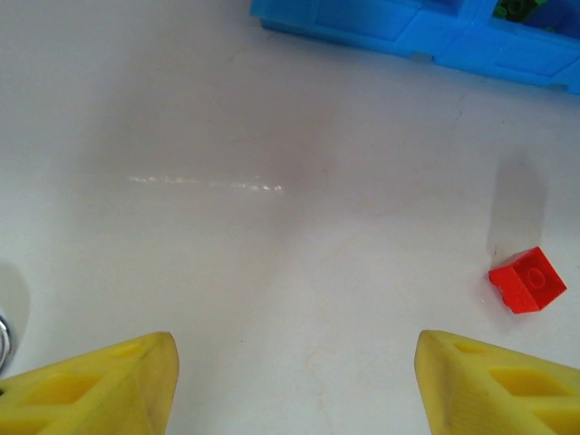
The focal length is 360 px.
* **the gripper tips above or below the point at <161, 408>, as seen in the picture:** Above
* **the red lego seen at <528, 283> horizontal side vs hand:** Right
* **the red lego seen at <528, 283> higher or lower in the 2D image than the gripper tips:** Higher
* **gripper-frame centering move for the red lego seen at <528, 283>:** Right by 14 cm, then down by 6 cm
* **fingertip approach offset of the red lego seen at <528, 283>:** 11 cm
